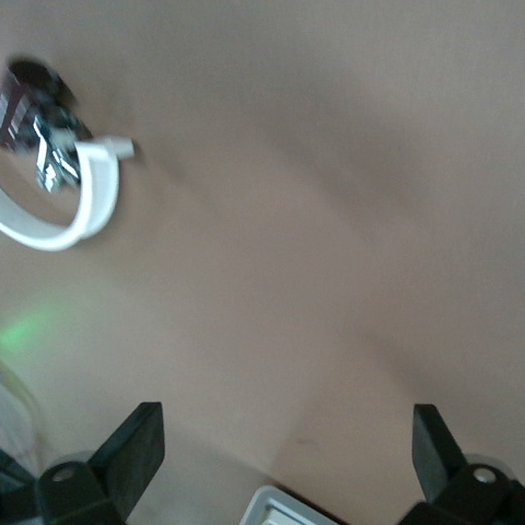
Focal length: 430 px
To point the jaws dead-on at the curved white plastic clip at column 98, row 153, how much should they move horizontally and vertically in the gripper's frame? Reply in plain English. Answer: To line the gripper up with the curved white plastic clip at column 98, row 153 in its own frame, it should move 126 millimetres left and 124 millimetres up.
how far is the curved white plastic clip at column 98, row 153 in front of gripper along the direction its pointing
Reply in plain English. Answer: Depth-wise, along the approach, the curved white plastic clip at column 98, row 153 lies in front of the fingers by 112 millimetres.
